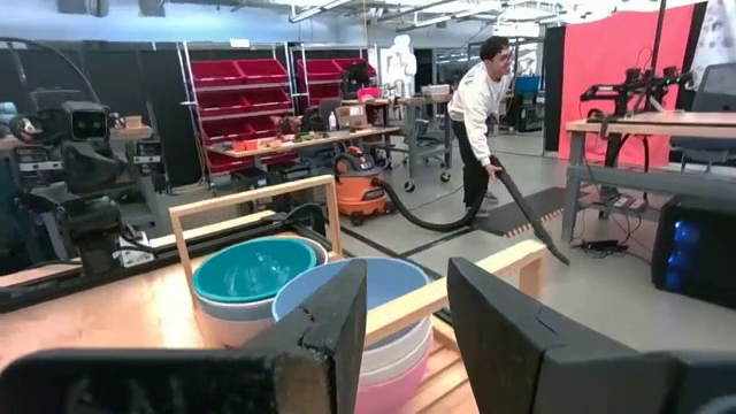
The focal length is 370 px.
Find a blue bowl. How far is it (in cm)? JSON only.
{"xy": [242, 276], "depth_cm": 50.4}
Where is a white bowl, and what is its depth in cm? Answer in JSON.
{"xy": [380, 357], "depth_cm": 29.1}
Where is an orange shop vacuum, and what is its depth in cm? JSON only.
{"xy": [363, 201], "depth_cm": 317.8}
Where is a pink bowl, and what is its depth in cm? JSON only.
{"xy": [384, 397], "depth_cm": 30.8}
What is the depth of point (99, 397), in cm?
3.6
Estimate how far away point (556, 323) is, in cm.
6.6
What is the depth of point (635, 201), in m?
2.404
